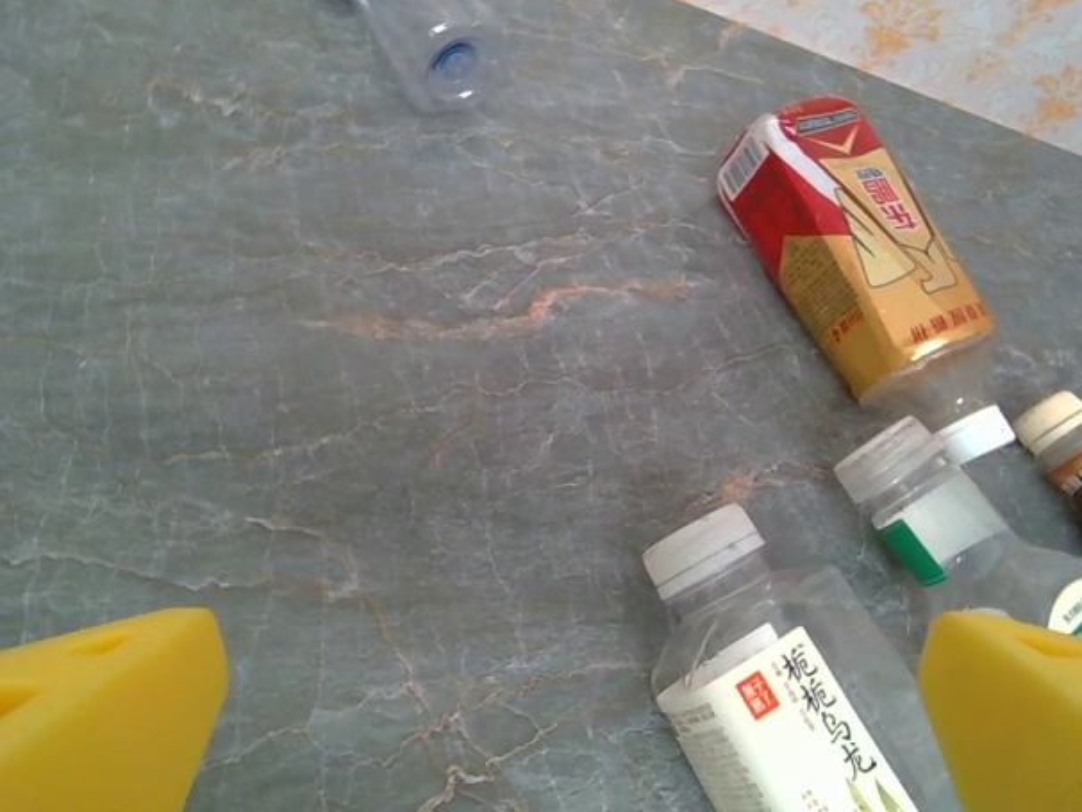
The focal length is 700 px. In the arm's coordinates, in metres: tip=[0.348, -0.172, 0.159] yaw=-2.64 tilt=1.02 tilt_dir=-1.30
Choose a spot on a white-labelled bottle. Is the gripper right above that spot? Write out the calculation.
White-labelled bottle: pixel (791, 705)
Going straight down, the gripper lands at: (410, 729)
Error right in the picture ≈ 0.103 m
Error up in the picture ≈ 0.004 m
Picture right, in the arm's axes = (cos(yaw), sin(yaw)) = (cos(-2.64), sin(-2.64)) = (-0.877, -0.481)
Picture up, in the arm's axes = (-sin(yaw), cos(yaw)) = (0.481, -0.877)
Move = error right × picture right + error up × picture up = 0.103 × (-0.877, -0.481) + 0.004 × (0.481, -0.877) = (-0.088, -0.053) m
New position = tip + move = (0.348, -0.172) + (-0.088, -0.053) = (0.260, -0.225) m
Distance to move = √((-0.088)² + (-0.053)²) = 0.103 m
Lined up (within 0.02 m)? 0.103 ≥ 0.02, so no
